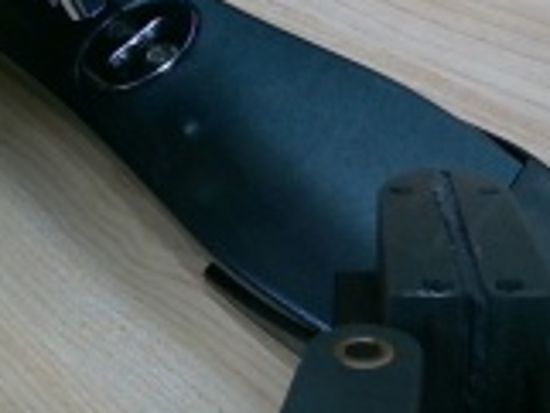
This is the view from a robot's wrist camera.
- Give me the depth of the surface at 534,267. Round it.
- 3 inches
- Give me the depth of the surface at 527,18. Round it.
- 6 inches
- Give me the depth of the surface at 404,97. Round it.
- 5 inches
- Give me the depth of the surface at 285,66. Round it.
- 6 inches
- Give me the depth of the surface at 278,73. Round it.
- 6 inches
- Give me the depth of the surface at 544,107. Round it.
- 6 inches
